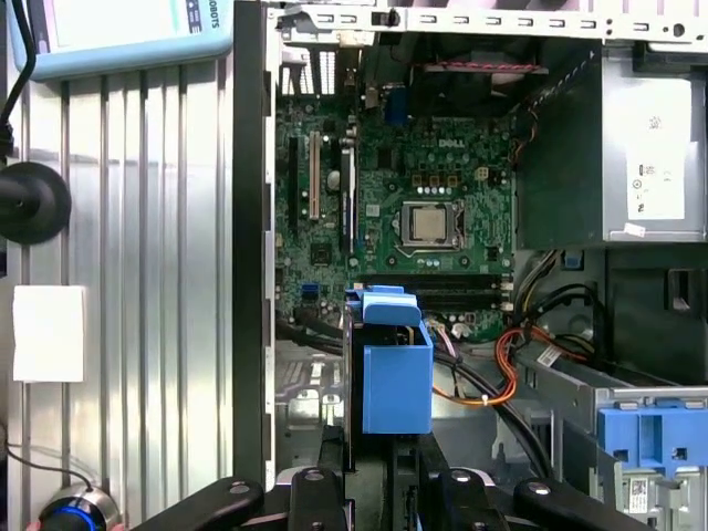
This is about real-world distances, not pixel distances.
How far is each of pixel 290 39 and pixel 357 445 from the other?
301mm

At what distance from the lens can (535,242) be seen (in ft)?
1.369

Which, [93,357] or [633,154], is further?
[93,357]

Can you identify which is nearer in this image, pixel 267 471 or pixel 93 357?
pixel 267 471

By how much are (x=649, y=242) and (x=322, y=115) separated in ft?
1.010

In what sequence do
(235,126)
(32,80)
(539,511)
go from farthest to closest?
(32,80) > (235,126) > (539,511)

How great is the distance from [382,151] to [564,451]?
1.030ft

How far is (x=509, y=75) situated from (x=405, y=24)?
92 mm

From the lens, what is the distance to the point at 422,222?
440 millimetres

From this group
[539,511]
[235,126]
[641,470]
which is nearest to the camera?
[539,511]

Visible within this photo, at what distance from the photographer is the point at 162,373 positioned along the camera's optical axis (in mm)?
447

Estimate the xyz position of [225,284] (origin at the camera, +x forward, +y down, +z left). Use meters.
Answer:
(0.450, 0.014, 0.133)

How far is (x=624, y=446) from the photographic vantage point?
29.6cm

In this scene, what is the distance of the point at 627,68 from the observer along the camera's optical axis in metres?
0.311

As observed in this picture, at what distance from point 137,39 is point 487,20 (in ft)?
1.087

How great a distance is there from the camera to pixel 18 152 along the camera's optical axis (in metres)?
0.441

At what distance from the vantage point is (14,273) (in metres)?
0.438

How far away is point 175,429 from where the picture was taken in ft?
1.470

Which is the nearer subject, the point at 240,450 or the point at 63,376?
the point at 240,450

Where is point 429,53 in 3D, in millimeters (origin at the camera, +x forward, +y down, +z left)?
(310, -155, -54)

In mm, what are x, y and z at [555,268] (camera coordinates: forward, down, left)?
(460, -3, -213)

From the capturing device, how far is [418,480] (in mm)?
125

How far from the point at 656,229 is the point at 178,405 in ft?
1.488
